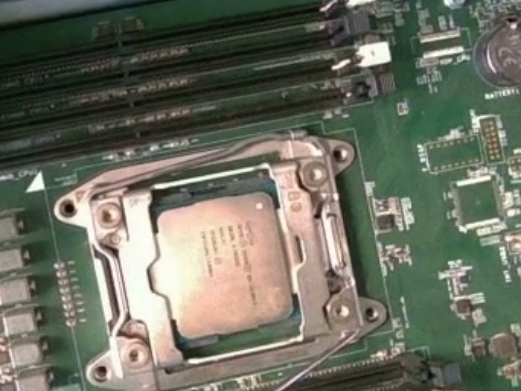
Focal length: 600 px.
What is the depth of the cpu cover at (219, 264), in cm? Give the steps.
Physical span: about 8.3 cm
Edge pixels: (98, 289), (346, 239)
Span in the image = sqrt((346 - 98)^2 + (289 - 239)^2) = 253 px
Depth = focal length * physical span / span in the image = 600 * 8.3 / 253 = 19.7 cm
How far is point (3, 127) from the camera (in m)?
0.20
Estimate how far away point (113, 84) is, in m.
0.20
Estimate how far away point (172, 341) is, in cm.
19.5
